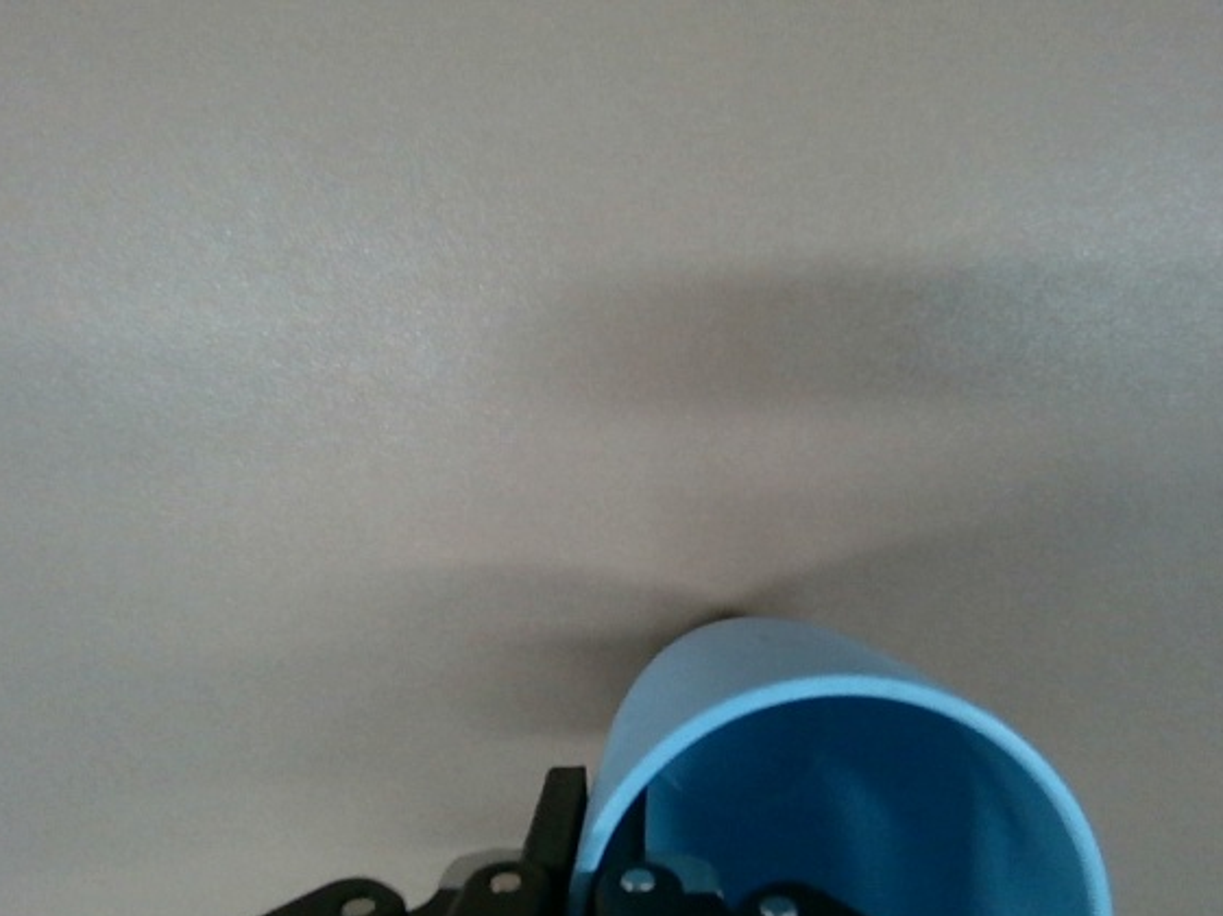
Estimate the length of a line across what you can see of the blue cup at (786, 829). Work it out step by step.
True size ≈ 7.6 cm
Edges: (585, 829), (1088, 829)
Size in pixels = 1088 - 585 = 503 px
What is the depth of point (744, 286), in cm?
19.7
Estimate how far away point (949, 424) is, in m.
0.205
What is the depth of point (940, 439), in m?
0.206
